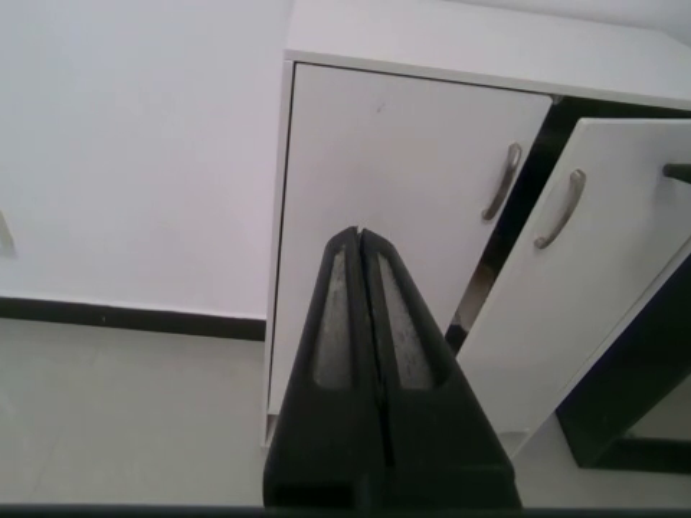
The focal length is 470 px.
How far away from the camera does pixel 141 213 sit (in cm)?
83.0

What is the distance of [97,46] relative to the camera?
64.7 cm

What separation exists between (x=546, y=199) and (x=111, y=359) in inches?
34.46

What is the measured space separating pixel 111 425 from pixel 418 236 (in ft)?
2.32

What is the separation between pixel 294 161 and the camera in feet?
1.51

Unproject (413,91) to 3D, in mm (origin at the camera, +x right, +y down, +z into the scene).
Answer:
(60, -149, 424)

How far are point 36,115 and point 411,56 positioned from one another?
1.992 feet

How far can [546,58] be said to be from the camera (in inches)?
19.07

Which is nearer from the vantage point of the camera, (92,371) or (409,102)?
(409,102)

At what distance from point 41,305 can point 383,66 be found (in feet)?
3.00

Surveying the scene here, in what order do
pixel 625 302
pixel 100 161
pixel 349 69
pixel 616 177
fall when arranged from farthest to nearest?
1. pixel 100 161
2. pixel 625 302
3. pixel 616 177
4. pixel 349 69

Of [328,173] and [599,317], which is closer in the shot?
[328,173]

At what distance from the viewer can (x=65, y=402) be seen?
882mm

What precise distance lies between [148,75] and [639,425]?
3.261 feet

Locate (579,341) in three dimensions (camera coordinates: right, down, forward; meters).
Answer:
(0.331, 0.118, 0.686)

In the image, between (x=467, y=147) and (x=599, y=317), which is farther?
(x=599, y=317)

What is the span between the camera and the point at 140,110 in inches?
27.83

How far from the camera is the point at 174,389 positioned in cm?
93.9

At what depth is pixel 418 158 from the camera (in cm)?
46.9

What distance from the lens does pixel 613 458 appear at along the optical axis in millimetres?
959

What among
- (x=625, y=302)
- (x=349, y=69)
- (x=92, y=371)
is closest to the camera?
(x=349, y=69)

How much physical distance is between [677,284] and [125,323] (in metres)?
1.03

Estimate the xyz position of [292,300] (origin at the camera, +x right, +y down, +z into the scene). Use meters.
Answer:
(-0.067, 0.051, 0.591)
